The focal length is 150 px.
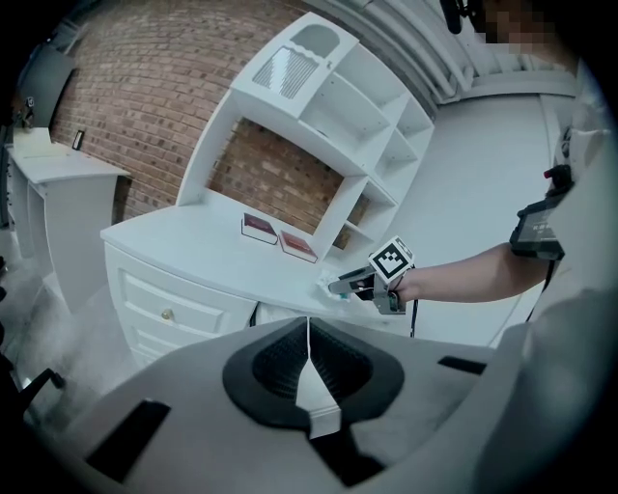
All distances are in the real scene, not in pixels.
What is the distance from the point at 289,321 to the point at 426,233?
113.6 cm

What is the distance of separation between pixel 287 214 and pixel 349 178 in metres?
0.44

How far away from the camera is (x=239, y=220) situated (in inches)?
28.79

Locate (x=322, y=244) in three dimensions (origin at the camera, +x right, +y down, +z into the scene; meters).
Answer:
(0.077, -0.008, 0.792)

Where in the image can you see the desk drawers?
(165,312)

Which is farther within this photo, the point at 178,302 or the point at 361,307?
the point at 361,307

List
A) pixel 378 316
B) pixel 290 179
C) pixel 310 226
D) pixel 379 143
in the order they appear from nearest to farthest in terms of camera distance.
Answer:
pixel 378 316 < pixel 379 143 < pixel 290 179 < pixel 310 226

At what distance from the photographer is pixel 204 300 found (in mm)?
272

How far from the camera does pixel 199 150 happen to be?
419mm

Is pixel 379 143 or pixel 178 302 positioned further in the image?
pixel 379 143

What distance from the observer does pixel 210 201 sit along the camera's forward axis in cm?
69.0

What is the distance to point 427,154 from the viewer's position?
0.97m

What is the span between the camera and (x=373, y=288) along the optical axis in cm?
30.2

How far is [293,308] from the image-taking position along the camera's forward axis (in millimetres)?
345

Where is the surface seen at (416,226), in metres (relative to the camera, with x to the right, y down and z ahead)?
(0.808, -0.148, 0.933)

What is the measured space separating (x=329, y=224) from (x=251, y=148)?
631mm

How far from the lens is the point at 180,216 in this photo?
415 mm

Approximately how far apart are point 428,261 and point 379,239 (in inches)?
15.11
